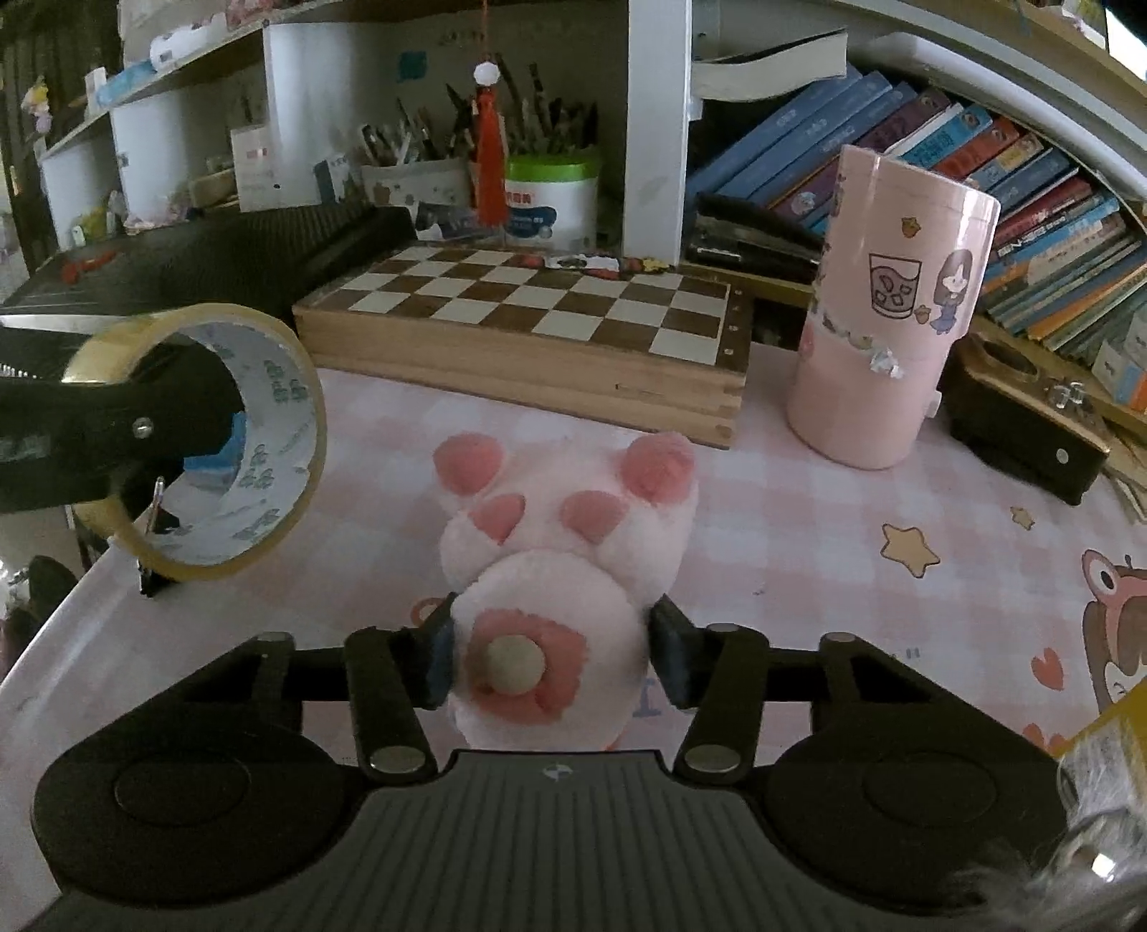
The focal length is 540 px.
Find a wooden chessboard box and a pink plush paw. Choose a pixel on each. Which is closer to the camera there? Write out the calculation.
Wooden chessboard box: at (635, 350), depth ≈ 25.5 cm
Pink plush paw: at (659, 461), depth ≈ 13.2 cm
Compare the depths: 13.2 < 25.5
Answer: pink plush paw
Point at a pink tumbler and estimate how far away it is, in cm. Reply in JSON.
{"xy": [910, 234], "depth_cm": 17.9}
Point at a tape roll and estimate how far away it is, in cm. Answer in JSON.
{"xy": [264, 357], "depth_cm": 14.5}
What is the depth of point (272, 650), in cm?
7.9
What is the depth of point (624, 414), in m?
0.273
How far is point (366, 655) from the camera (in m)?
0.083
